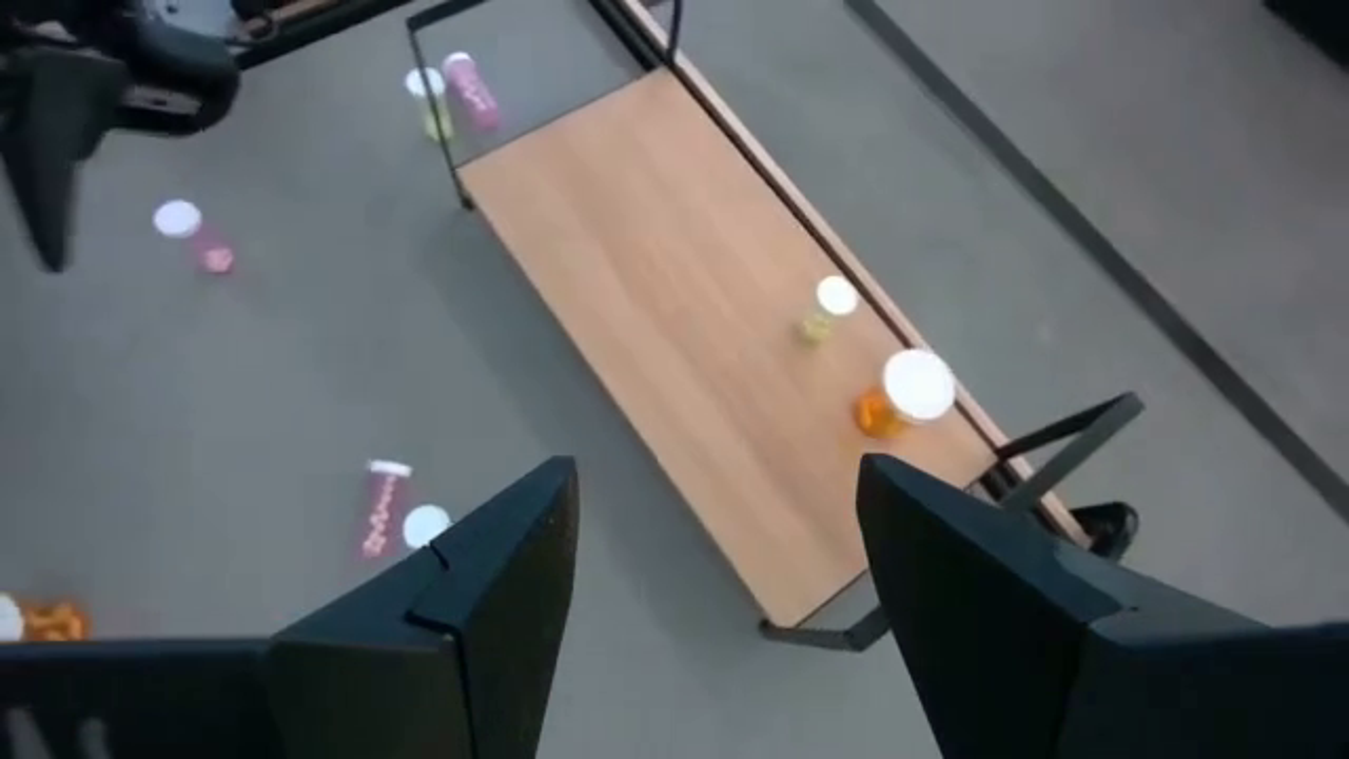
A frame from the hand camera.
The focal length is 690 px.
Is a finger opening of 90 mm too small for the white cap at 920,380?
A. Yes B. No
B
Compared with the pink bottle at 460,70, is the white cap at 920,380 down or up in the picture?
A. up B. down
B
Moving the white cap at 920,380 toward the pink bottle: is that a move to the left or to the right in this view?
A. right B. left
B
